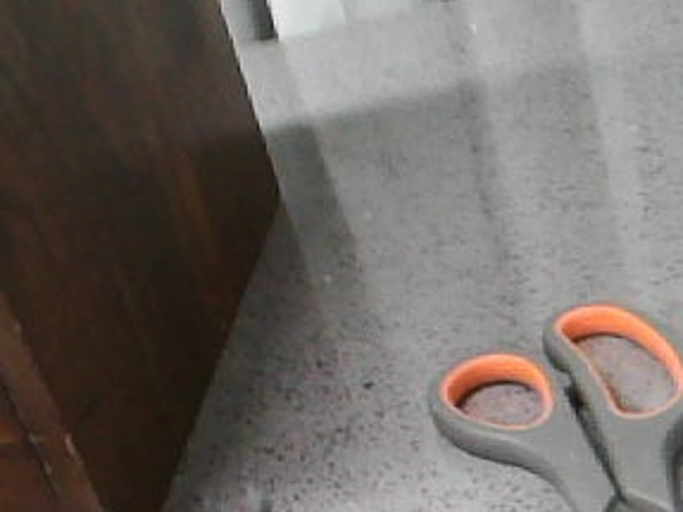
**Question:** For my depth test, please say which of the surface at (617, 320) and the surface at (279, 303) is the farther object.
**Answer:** The surface at (279, 303) sits farther back.

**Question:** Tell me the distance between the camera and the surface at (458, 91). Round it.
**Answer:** 62 centimetres.

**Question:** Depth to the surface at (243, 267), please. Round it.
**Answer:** 48 centimetres from the camera.

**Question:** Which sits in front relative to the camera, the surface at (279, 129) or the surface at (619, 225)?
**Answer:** The surface at (619, 225), by the look of it.

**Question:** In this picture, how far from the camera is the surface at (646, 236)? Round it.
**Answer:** Its depth is about 44 centimetres.

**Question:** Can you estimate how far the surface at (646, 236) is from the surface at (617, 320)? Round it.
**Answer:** Approximately 7 centimetres.

